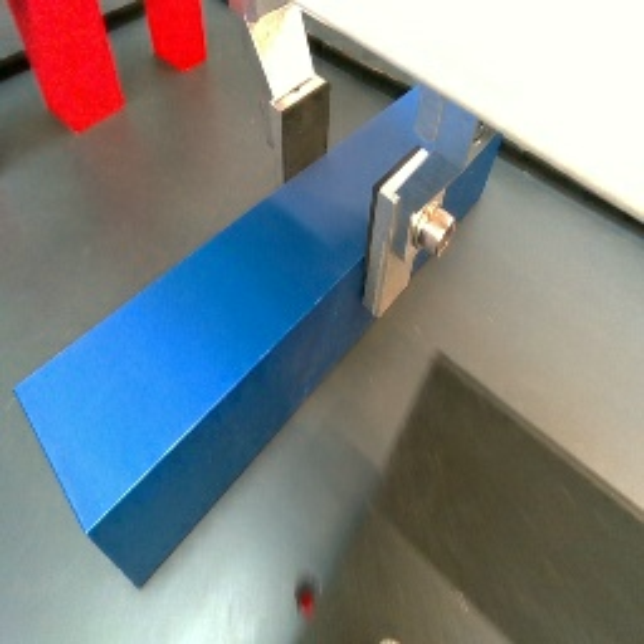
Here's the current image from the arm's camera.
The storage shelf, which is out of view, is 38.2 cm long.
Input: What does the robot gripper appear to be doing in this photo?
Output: It appears to be grasping or positioning itself around a long blue bar.
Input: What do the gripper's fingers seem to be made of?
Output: They seem to be made mostly of shiny metal.
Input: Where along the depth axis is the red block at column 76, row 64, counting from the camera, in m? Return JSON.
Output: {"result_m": 0.196}
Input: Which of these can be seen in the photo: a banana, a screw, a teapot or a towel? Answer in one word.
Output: Screw
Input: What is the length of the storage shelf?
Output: 38.2 cm
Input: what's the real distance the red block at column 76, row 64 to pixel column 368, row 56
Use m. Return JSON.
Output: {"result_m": 0.174}
